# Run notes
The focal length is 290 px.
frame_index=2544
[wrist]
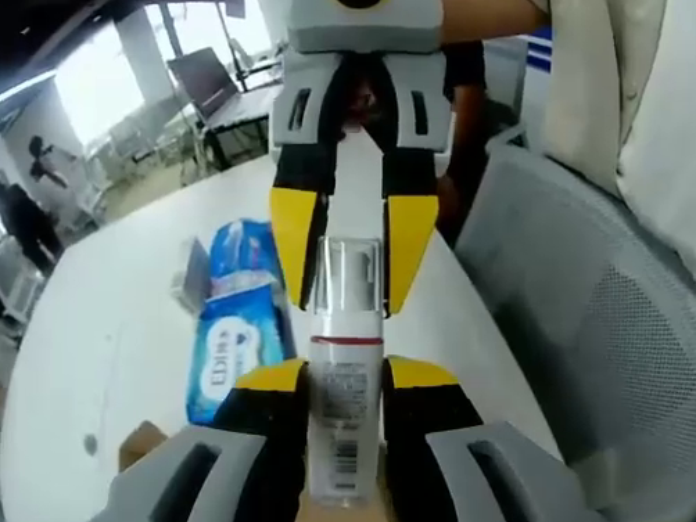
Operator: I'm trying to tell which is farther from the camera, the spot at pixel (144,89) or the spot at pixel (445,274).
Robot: It would be the spot at pixel (144,89).
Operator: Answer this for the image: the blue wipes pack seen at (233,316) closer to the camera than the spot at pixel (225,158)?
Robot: Yes
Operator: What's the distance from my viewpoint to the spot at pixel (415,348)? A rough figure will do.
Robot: Depth: 30 centimeters.
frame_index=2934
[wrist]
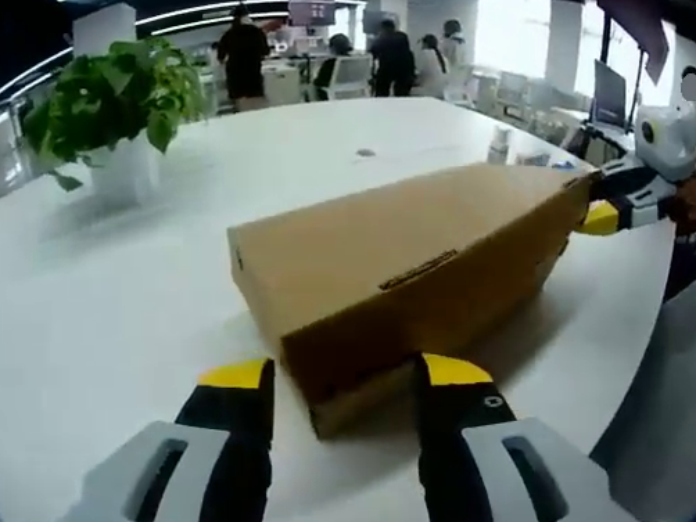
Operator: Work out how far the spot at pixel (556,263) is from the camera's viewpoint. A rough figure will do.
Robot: Estimated at 32 centimeters.
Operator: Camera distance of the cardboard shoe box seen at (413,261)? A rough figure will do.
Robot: The cardboard shoe box seen at (413,261) sits about 12 centimeters away.
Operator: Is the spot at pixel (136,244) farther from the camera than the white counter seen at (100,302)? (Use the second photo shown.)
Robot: Yes
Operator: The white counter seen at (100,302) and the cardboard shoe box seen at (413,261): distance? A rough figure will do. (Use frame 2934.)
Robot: Best guess: 36 centimeters.
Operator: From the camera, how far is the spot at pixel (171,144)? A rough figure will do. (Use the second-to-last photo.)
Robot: Around 201 centimeters.
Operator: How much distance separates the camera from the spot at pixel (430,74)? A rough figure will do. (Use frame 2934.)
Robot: Its depth is about 273 centimeters.
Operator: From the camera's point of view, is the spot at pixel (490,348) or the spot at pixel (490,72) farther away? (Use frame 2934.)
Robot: I think the spot at pixel (490,72).
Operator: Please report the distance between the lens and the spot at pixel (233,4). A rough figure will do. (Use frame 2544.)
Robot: Roughly 102 centimeters from the viewpoint.
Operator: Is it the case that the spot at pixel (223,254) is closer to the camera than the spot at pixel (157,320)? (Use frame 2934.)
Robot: No
